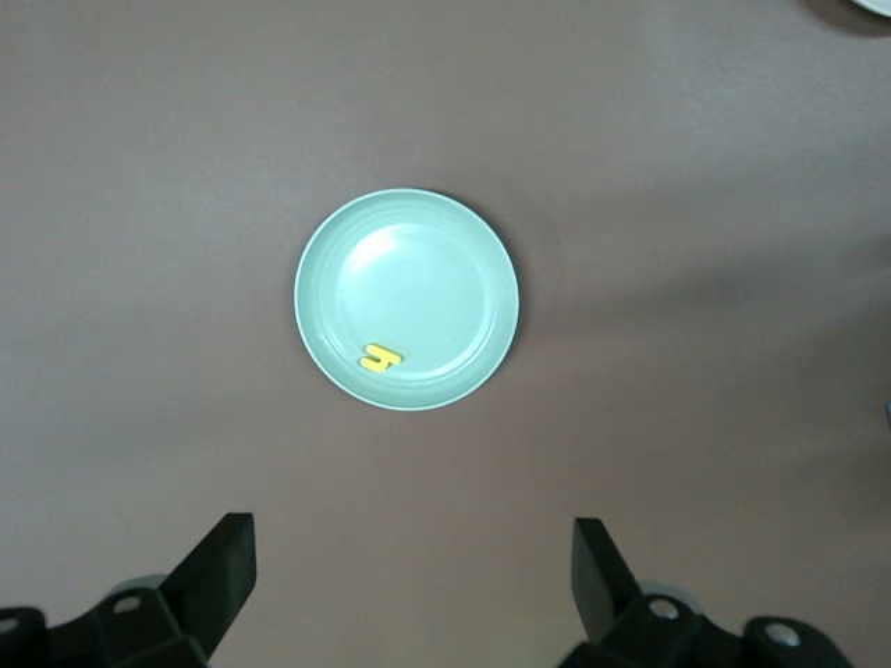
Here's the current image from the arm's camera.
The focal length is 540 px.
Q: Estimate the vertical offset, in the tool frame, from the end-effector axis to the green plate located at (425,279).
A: The gripper should go 0.09 metres up.
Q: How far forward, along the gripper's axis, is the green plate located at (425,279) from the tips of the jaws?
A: Estimated 0.34 metres.
